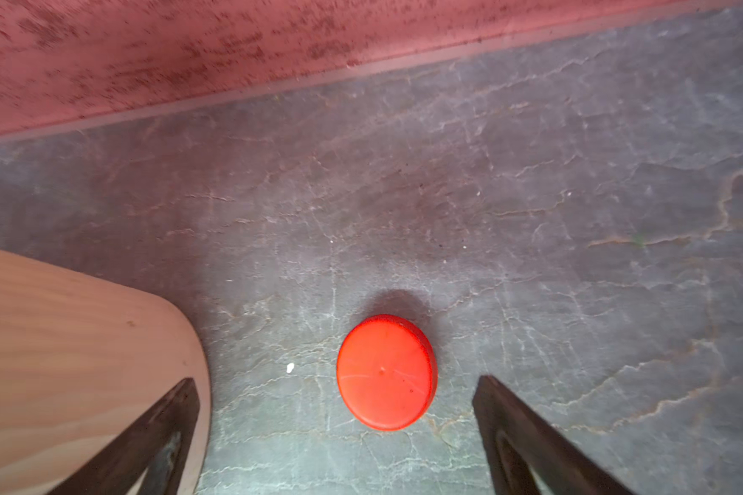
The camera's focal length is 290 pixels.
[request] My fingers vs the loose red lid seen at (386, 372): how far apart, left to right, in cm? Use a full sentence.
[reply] Lining my fingers up with the loose red lid seen at (386, 372) takes a sideways move of 3.4 cm to the right.
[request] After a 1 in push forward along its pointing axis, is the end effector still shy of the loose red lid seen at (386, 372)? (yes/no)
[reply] Yes.
